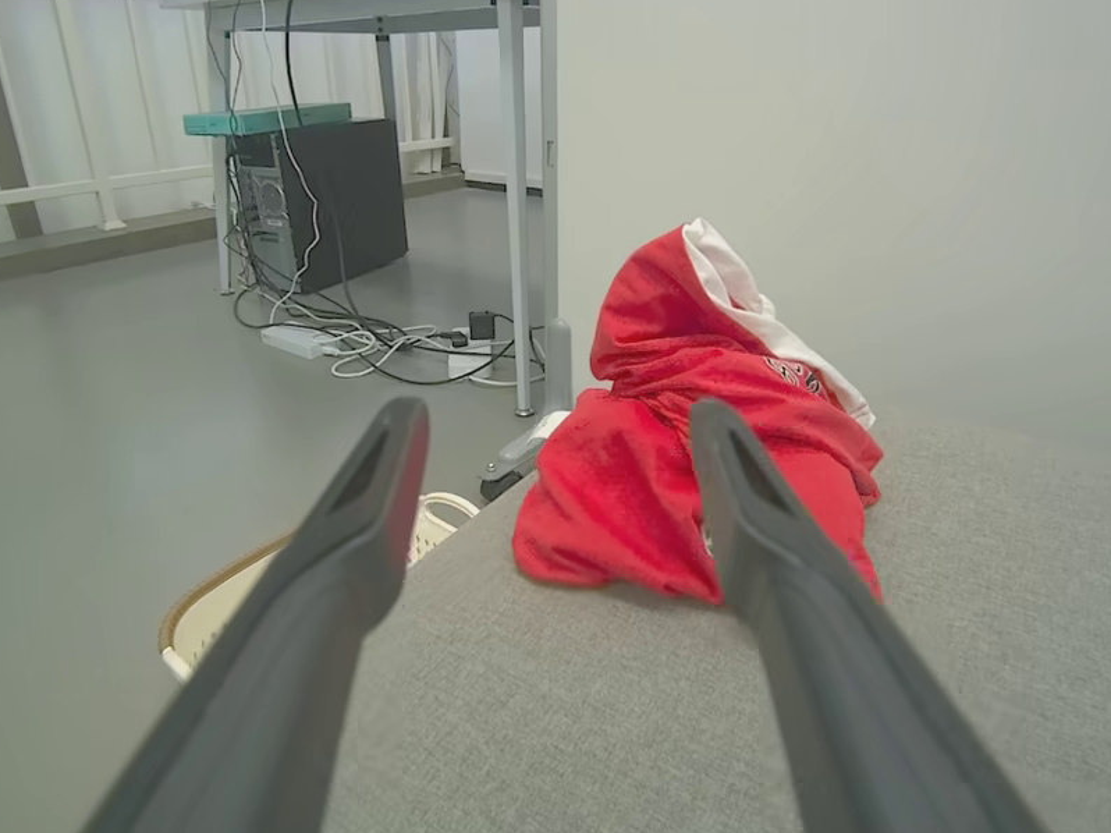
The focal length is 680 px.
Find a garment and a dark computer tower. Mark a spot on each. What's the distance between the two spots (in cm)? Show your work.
Garment: pixel (695, 341), depth ≈ 35.7 cm
Dark computer tower: pixel (348, 153), depth ≈ 193.7 cm
Offset in the image plane ≈ 94.2 cm
Depth offset = 193.7 − 35.7 = 158.0 cm
Straight-line distance = √(offset in the image plane² + depth offset²) = √(94.2² + 158.0²) = 184.0 cm
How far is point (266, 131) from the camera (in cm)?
173.0
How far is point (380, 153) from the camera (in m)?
2.087
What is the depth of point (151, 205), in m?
2.517
